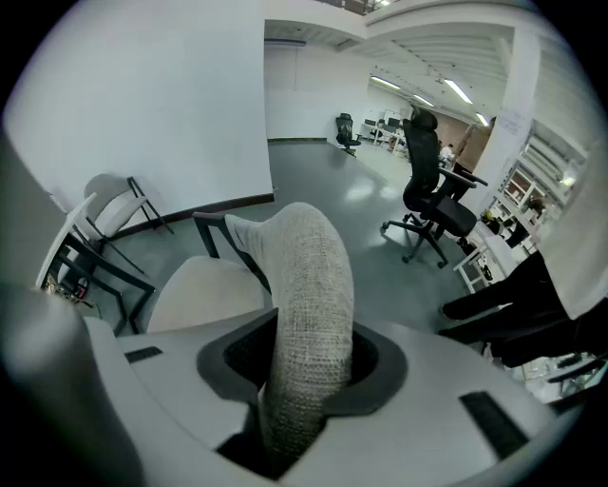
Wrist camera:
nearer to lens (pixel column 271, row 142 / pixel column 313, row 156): pixel column 313, row 156
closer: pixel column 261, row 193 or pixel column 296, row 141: pixel column 261, row 193
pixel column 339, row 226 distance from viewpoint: 1.26 m
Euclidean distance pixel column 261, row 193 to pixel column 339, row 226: 0.82 m
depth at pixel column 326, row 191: 1.64 m
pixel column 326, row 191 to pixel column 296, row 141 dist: 2.79 m
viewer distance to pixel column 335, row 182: 1.83 m
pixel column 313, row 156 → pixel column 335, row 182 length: 1.11 m
